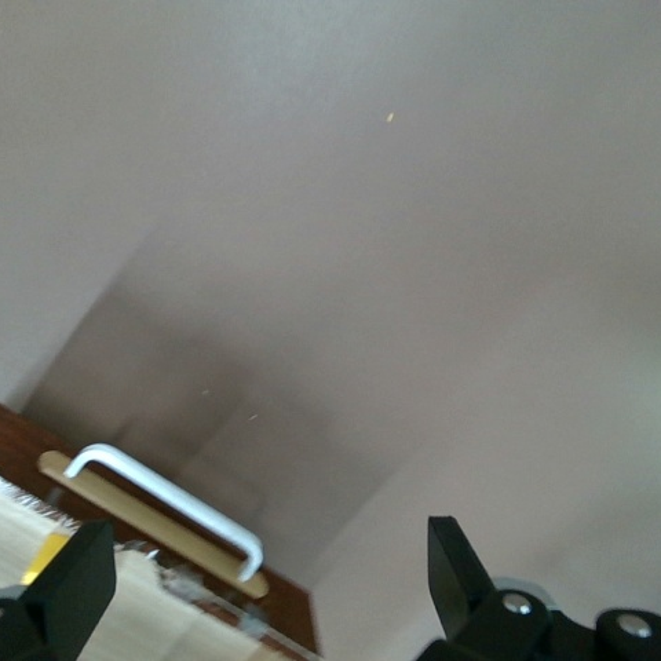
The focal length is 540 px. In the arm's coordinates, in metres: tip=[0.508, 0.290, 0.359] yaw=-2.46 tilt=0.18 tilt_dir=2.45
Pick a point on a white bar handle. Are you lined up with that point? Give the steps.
White bar handle: at (99, 453)
Where the gripper would land: (277, 287)
Error right in the picture ≈ -0.131 m
Error up in the picture ≈ -0.090 m
Picture right, in the arm's axes = (cos(yaw), sin(yaw)) = (cos(-2.46), sin(-2.46)) = (-0.777, -0.630)
Picture up, in the arm's axes = (-sin(yaw), cos(yaw)) = (0.630, -0.777)
Move = error right × picture right + error up × picture up = -0.131 × (-0.777, -0.630) + (-0.090) × (0.630, -0.777) = (0.045, 0.152) m
Target = tip + move = (0.508, 0.290) + (0.045, 0.152) = (0.553, 0.442) m
Length of the move = √(0.045² + 0.152²) = 0.159 m
Lined up (within 0.02 m)? 0.159 ≥ 0.02, so no
